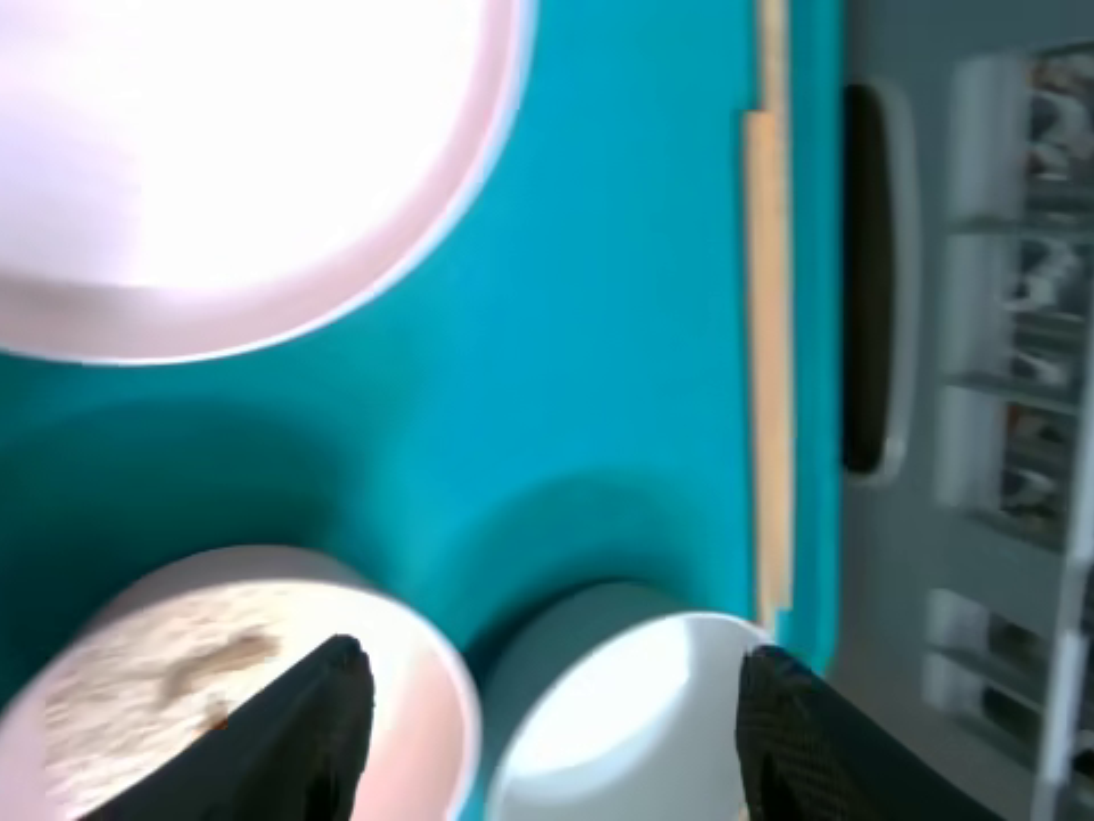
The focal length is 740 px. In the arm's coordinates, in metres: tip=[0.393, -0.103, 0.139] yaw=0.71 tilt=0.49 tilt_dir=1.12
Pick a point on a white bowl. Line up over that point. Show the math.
White bowl: at (224, 589)
Where the gripper would land: (343, 407)
Gap right in the image ≈ -0.038 m
Gap up in the image ≈ -0.035 m
Image right, in the arm's axes = (cos(yaw), sin(yaw)) = (cos(0.71), sin(0.71)) = (0.758, 0.652)
Image up, in the arm's axes = (-sin(yaw), cos(yaw)) = (-0.652, 0.758)
Move = gap right × image right + gap up × image up = -0.038 × (0.758, 0.652) + (-0.035) × (-0.652, 0.758) = (-0.006, -0.051) m
New position = tip + move = (0.393, -0.103) + (-0.006, -0.051) = (0.387, -0.154) m
Length of the move = √((-0.006)² + (-0.051)²) = 0.051 m
Already lined up (within 0.02 m)? 0.051 ≥ 0.02, so no
